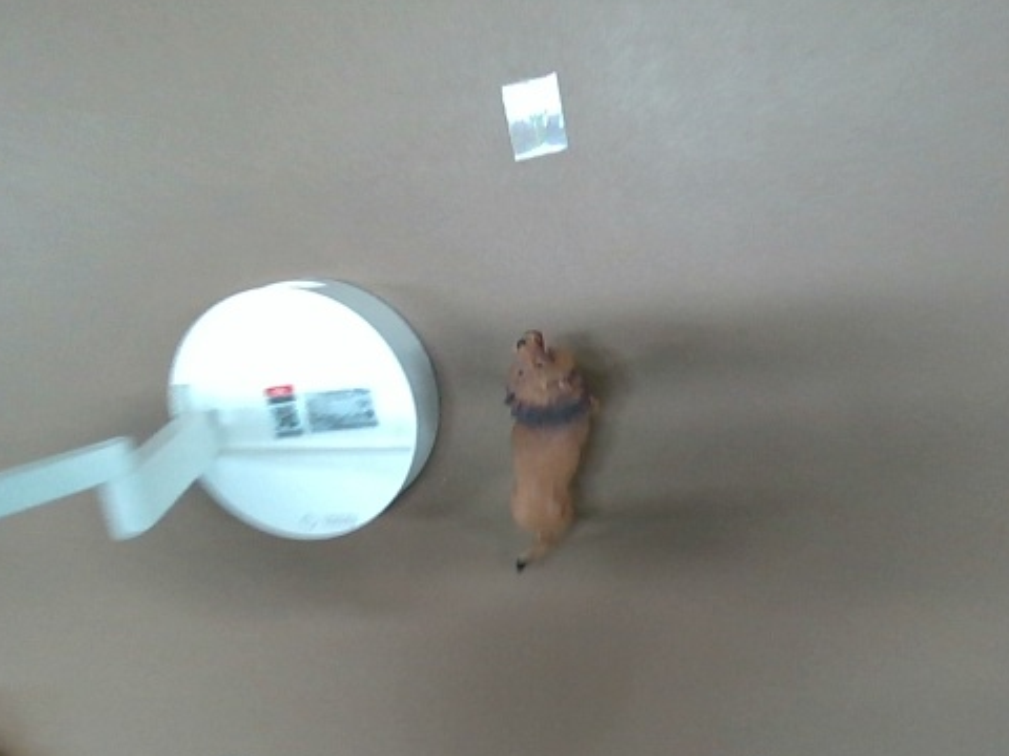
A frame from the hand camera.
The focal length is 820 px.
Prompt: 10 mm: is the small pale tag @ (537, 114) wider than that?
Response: Yes

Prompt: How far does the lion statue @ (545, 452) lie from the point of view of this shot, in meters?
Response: Roughly 0.329 m

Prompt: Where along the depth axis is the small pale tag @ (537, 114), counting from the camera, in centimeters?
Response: Roughly 34.2 cm

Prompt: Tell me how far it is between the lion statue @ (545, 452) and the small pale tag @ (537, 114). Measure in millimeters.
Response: Roughly 144 mm

